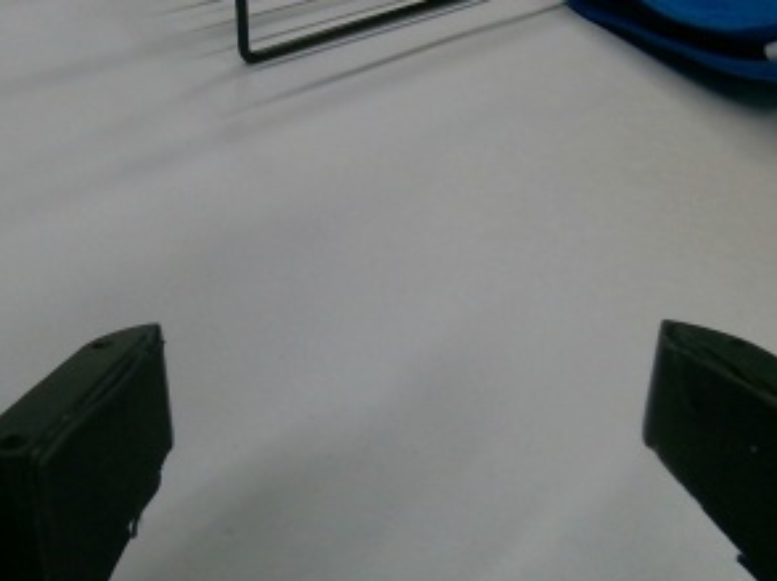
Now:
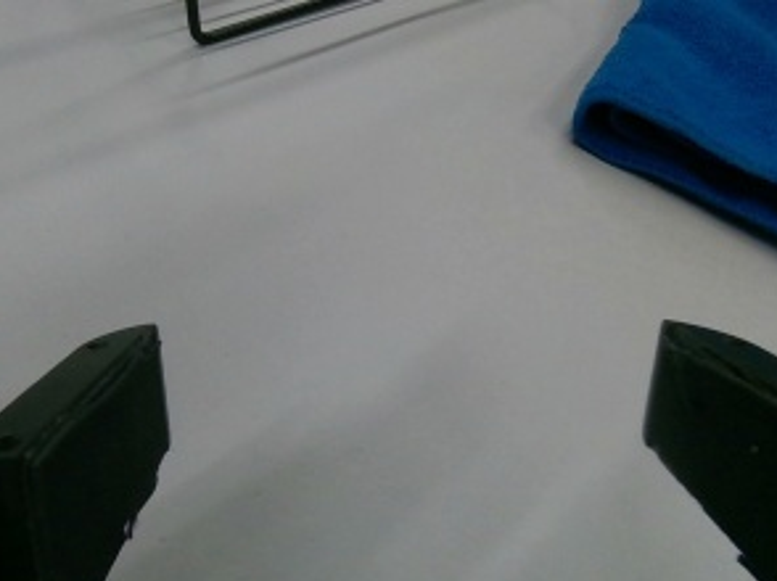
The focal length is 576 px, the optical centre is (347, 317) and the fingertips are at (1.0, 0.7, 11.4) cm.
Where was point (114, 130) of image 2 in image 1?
[166, 144]
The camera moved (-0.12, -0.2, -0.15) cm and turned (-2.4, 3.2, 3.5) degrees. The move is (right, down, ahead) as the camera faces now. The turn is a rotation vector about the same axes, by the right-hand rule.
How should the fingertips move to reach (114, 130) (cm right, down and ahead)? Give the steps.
In image 1: (166, 144)
Lens distortion: small
With the camera's turn undone = (166, 144) rotated by (2.4, -3.2, -3.5) degrees = (116, 126)
Shift in y = 126 − 130 = -4 px, too small to triangulate
Depth ≈ 18.9 cm
Right of the camera = (x − centre x) × depth ÷ focal length = (114 − 347) × 18.9 ÷ 576 = -7.6 cm
Down from the camera = (y − centre y) × depth ÷ focal length = (130 − 317) × 18.9 ÷ 576 = -6.1 cm
From the fingertips = (right, down, depth) − fingertips = (-7.6, -6.1, 18.9) − (1.0, 0.7, 11.4) = (-8.6, -6.8, 7.5) cm
Between the fingers? no
